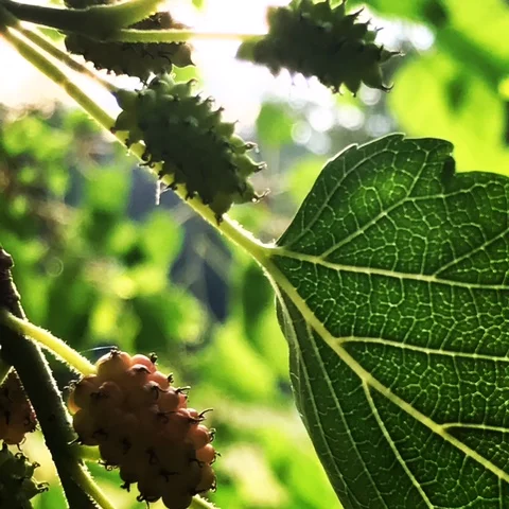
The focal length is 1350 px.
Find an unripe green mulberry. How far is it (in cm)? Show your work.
Pixel: (189, 142)
Endpoints: (119, 90), (256, 200)
Size in pixels = sqrt((256 - 119)^2 + (200 - 90)^2) = 176 px
True size ≈ 1.7 cm
Distance = focal length * true size / size in pixels = 1350 * 1.7 / 176 = 13.0 cm
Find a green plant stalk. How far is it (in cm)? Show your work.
Pixel: (59, 54)
Endpoints: (7, 13), (113, 89)
Size in pixels = sqrt((113 - 7)^2 + (89 - 13)^2) = 130 px
True size ≈ 1.3 cm
Distance = focal length * true size / size in pixels = 1350 * 1.3 / 130 = 13.5 cm
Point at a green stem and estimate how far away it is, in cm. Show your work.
Pixel: (174, 35)
Endpoints: (108, 36), (262, 35)
Size in pixels = sqrt((262 - 108)^2 + (36 - 35)^2) = 154 px
True size ≈ 1.5 cm
Distance = focal length * true size / size in pixels = 1350 * 1.5 / 154 = 13.1 cm
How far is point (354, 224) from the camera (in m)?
0.140
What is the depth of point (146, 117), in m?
0.127
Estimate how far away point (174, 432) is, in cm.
12.5
